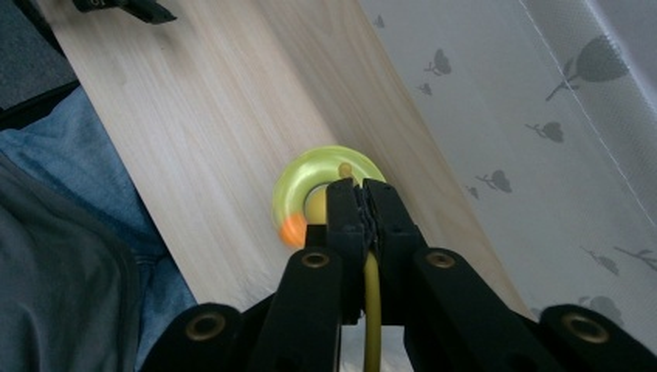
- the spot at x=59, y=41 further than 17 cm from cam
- Yep.
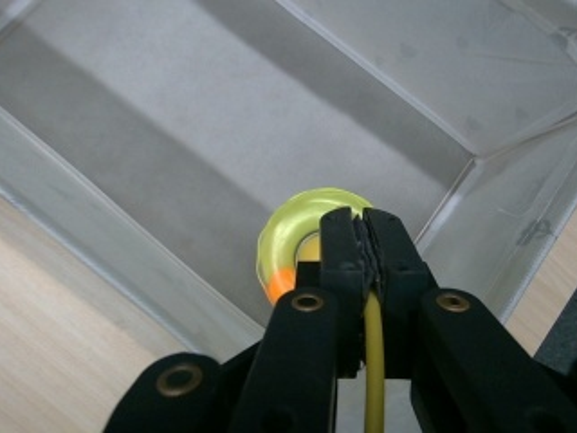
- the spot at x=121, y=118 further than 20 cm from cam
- Yep.
